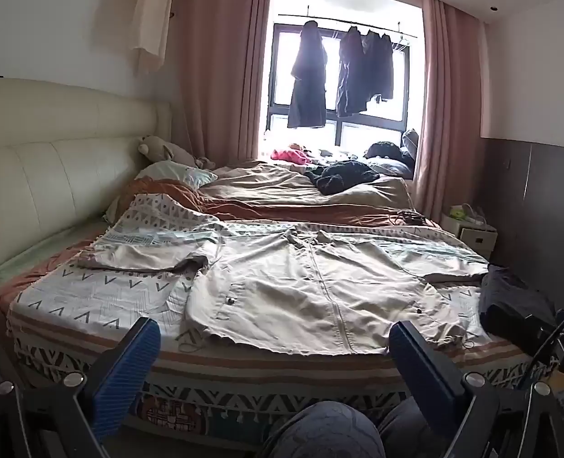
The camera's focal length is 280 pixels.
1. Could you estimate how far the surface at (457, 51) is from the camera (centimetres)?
152.8 cm
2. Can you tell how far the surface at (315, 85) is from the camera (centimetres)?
217.2 cm
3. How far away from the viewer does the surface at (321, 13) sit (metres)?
2.130 m
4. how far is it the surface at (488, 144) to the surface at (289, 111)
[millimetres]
1706 mm
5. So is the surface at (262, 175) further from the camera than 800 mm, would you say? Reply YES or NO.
YES
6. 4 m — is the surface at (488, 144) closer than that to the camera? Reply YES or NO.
YES
